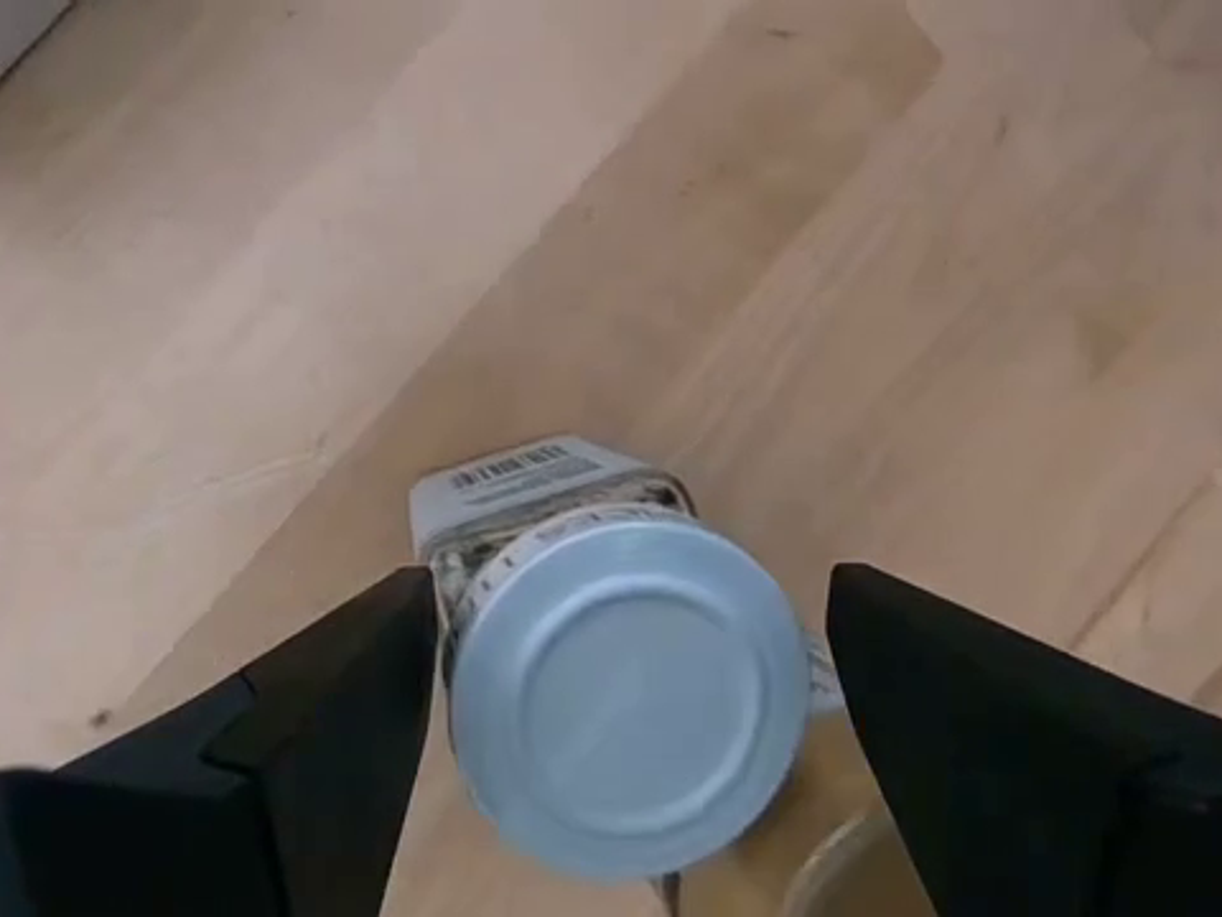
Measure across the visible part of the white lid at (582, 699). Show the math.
Physical size ≈ 4.4 cm
Edge pixels: (451, 699), (808, 699)
Apparent size = 808 − 451 = 357 px
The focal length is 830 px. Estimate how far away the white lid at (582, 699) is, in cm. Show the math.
Distance from the camera = focal length × physical size / apparent size = 830 × 4.4 / 357 = 10.2 cm
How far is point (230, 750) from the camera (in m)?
0.062
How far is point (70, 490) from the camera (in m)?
0.181
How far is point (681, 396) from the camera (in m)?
0.204
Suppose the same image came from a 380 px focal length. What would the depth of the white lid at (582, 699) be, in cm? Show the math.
Distance from the camera = focal length × physical size / apparent size = 380 × 4.4 / 357 = 4.7 cm
